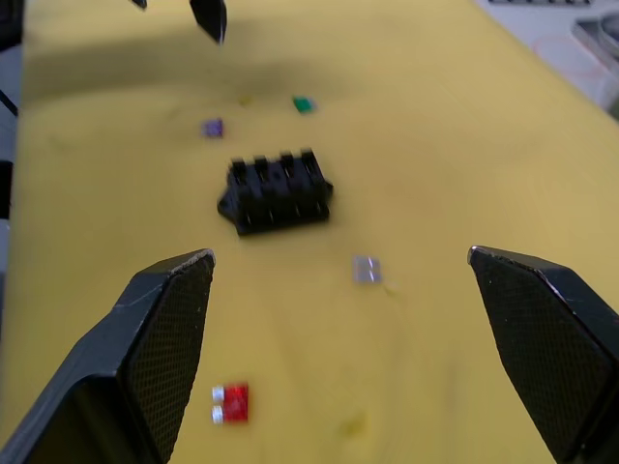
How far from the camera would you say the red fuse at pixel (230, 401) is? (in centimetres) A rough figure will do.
Looks like 19 cm.
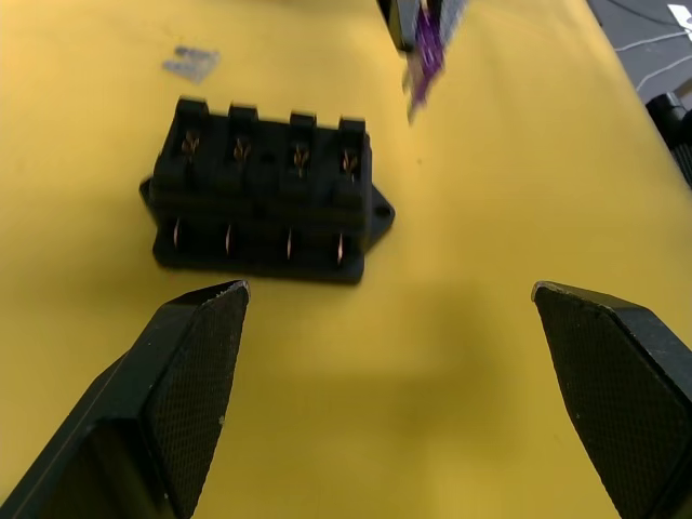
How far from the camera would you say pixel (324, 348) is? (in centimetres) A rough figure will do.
Looks like 13 cm.
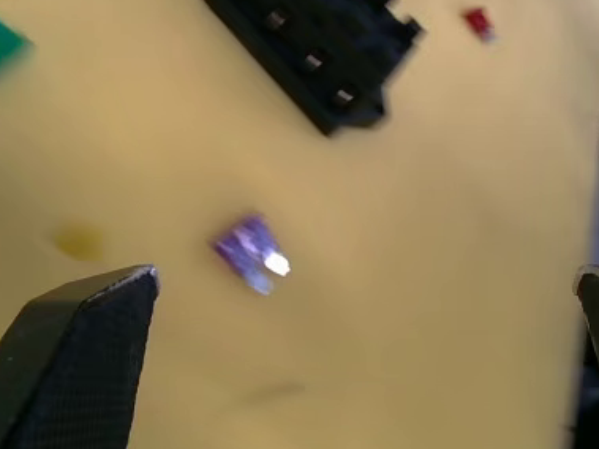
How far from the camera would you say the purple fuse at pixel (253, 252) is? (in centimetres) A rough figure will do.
Looks like 18 cm.
